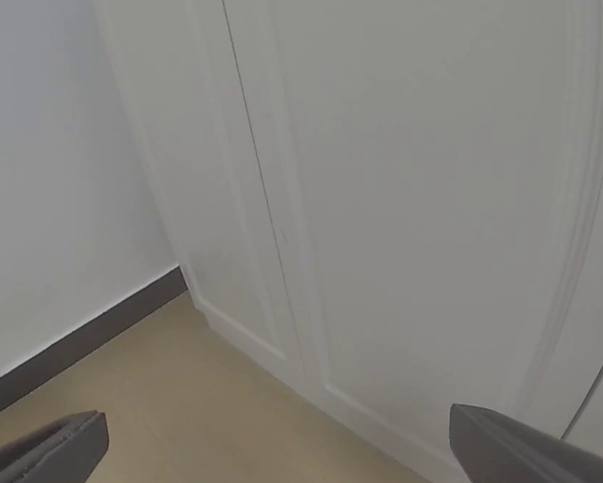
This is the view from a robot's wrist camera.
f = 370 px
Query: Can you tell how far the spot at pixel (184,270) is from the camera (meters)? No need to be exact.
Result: 0.86 meters
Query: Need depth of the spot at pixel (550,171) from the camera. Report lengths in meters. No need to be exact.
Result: 0.23 meters
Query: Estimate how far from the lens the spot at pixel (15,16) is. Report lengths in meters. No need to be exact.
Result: 0.59 meters
